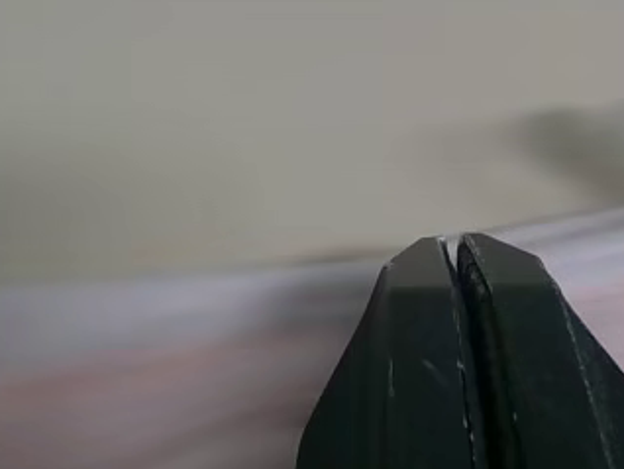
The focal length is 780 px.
**How far from the camera would you say the spot at x=577, y=152 is, in millimeters?**
Estimated at 125 mm.

**Is distance camera to the spot at x=289, y=301 smaller than 50 mm? Answer yes or no.**
No

**Tell me the distance between the spot at x=577, y=152 and the spot at x=318, y=426. Answer in millimeters.**
Looks like 79 mm.

**Depth order question: does the spot at x=318, y=426 come after the spot at x=252, y=389 going away from the camera? Answer yes or no.**
No

**camera to the spot at x=542, y=167 distance pls
Answer in millimeters.**
Estimated at 123 mm.

**What's the depth of the spot at x=65, y=403 in this frame, in millimeters?**
93 mm.

**Camera distance of the spot at x=114, y=377, in millimeters?**
Roughly 96 mm.

